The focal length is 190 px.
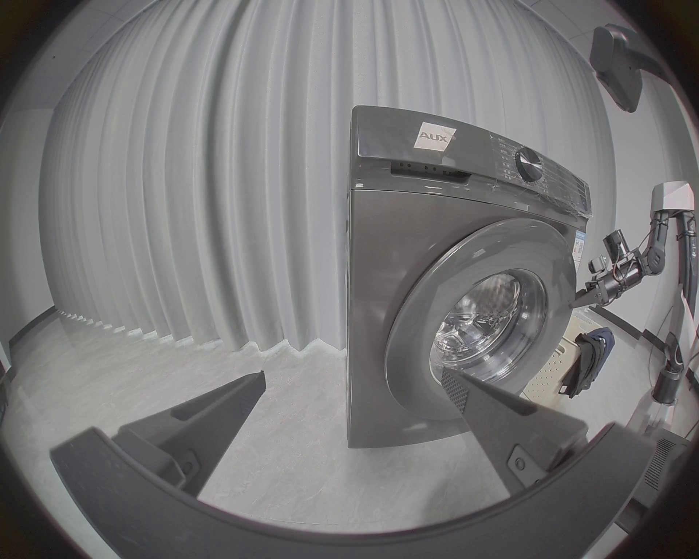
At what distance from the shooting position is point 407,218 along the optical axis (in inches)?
9.78

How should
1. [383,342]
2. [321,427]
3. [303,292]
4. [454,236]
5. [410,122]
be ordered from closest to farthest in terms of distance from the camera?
[410,122] < [454,236] < [383,342] < [321,427] < [303,292]

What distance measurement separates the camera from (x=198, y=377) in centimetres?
68.1

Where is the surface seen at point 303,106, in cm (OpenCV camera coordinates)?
(-18.5, -71.1, 59.7)

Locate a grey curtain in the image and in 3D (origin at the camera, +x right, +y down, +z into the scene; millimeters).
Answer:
(203, 203), at (-614, -319, 647)

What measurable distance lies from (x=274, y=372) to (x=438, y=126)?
0.986 metres

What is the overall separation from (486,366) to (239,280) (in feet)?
3.184

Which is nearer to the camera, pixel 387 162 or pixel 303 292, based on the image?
pixel 387 162

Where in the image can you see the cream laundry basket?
[551, 364]

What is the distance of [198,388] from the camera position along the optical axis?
62.5 cm

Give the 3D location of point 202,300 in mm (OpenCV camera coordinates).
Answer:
(-764, 109, 833)

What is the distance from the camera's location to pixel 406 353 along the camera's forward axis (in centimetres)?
29.3

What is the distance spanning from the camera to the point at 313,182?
69.8 centimetres

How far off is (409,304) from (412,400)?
0.771 ft

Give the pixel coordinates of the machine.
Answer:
[437,254]

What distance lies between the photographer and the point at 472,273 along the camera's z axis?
25.2cm

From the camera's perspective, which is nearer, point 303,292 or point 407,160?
point 407,160

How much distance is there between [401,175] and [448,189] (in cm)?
7.2

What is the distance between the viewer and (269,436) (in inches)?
19.57

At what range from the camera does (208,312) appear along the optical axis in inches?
34.06
